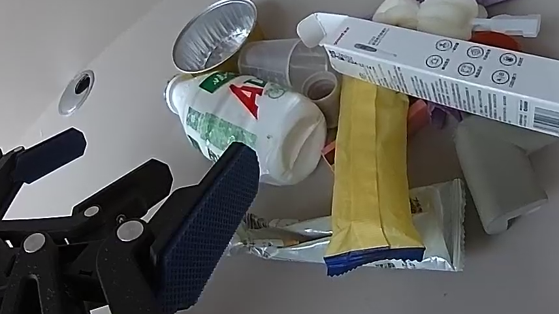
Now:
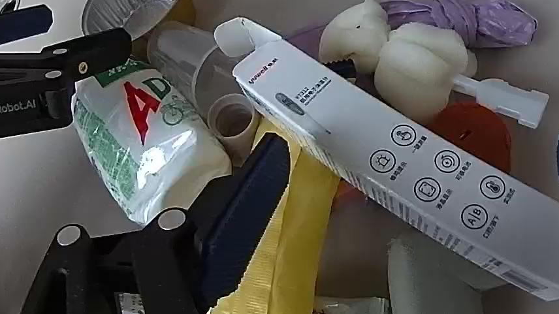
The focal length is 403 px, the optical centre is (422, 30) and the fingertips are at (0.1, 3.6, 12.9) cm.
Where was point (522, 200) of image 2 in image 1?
[529, 61]
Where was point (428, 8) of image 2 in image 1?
out of view
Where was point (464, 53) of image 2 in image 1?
[475, 5]
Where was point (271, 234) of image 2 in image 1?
[367, 138]
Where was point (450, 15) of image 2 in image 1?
out of view
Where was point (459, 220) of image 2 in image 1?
[491, 81]
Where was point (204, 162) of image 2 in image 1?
[309, 115]
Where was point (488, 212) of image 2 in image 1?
[509, 73]
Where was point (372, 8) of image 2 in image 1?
out of view
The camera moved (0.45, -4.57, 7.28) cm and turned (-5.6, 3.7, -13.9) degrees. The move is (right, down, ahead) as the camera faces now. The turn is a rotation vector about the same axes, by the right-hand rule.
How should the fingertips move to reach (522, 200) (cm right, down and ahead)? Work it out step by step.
Same point in image 1: (529, 61)
Lens distortion: too large to triangulate
Estimated depth ≈ 11.5 cm
Right of the camera ≈ 3.1 cm
Down from the camera ≈ 5.3 cm
Offset = (right, down, depth) − fingertips = (3.1, 5.3, 11.5) − (0.1, 3.6, 12.9) = (3.0, 1.7, -1.4) cm
Would closing now pinch that exact spot? maybe
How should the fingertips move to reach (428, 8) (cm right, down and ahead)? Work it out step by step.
Same point in image 1: out of view, so can't triangulate
Estimated depth ≈ 21.6 cm
Right of the camera = (x − centre x) × depth / focal length = (428 − 422) × 21.6 / 403 = 0.3 cm
Down from the camera = (y − centre y) × depth / focal length = (8 − 30) × 21.6 / 403 = -1.2 cm
Offset = (right, down, depth) − fingertips = (0.3, -1.2, 21.6) − (0.1, 3.6, 12.9) = (0.2, -4.8, 8.7) cm
Would closing now pinch that exact spot? no
